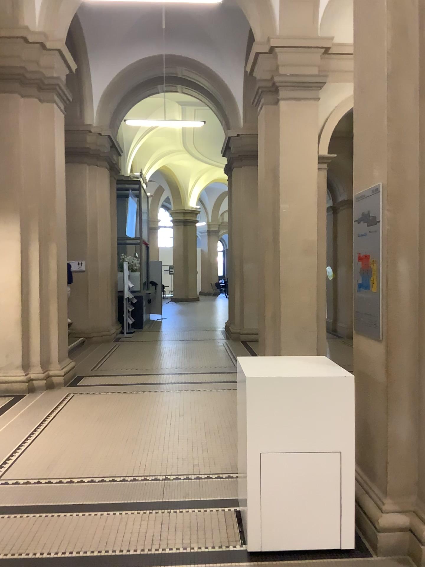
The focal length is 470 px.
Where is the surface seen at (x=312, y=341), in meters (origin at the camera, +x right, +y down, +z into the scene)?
(0.68, 0.43, 3.19)

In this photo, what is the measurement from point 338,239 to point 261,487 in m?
1.70

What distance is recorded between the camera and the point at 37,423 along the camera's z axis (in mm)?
4684

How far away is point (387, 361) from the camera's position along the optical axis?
106 inches

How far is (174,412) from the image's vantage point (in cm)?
497

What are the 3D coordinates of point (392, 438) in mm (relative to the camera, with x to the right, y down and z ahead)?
(1021, 913, 2670)

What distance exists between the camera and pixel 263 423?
101 inches

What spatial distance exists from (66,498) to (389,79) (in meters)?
3.39

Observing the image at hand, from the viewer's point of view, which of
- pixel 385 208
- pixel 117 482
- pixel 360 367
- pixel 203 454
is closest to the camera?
pixel 385 208

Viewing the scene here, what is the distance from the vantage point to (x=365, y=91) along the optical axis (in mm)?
2941

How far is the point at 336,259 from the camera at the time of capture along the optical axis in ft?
10.9

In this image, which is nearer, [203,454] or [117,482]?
[117,482]

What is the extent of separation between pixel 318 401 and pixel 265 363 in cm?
37

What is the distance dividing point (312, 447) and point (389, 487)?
57 cm

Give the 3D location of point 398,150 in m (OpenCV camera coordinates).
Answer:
(1.04, -0.70, 2.61)

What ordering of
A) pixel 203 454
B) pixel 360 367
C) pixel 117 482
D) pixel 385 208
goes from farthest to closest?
pixel 203 454, pixel 117 482, pixel 360 367, pixel 385 208

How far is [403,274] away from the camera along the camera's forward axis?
101 inches

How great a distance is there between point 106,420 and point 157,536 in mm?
2096

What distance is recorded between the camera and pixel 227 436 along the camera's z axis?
4.36 meters

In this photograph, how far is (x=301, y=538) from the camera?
2609mm

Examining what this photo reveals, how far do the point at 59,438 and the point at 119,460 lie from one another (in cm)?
77

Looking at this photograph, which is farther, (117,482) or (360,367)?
(117,482)
